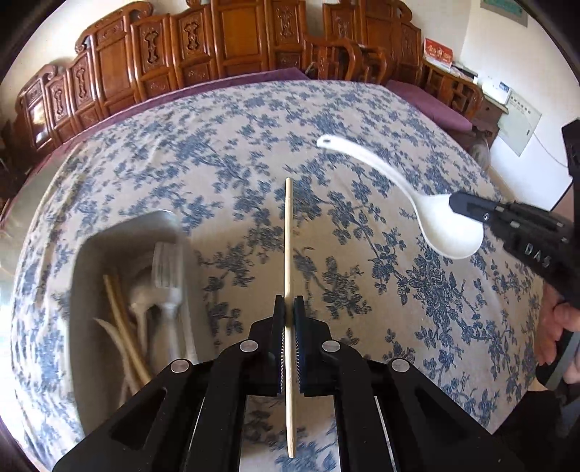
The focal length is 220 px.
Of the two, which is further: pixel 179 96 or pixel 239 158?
pixel 179 96

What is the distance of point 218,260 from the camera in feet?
0.659

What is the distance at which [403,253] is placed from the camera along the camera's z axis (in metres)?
0.209

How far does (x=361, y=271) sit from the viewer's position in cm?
19.8

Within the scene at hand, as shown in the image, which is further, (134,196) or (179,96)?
(179,96)

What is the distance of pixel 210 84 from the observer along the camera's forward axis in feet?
2.603

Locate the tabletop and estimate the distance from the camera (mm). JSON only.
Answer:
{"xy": [254, 127], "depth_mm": 332}

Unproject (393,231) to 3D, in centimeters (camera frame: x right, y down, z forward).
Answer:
(11.3, -1.7, 22.4)

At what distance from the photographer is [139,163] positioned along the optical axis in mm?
288

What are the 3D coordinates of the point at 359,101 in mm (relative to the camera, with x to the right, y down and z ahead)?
(164, -341, 424)

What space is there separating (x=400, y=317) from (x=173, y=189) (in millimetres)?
294

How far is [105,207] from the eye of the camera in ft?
0.783

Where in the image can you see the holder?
[87,261]

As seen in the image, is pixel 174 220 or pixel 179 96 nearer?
pixel 174 220

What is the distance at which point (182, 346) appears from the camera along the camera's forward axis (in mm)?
155

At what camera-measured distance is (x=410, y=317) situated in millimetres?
173

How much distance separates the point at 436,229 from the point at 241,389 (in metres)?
0.183

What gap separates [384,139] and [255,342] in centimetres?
37.6

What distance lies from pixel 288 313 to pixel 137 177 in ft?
1.020

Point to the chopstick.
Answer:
(289,236)
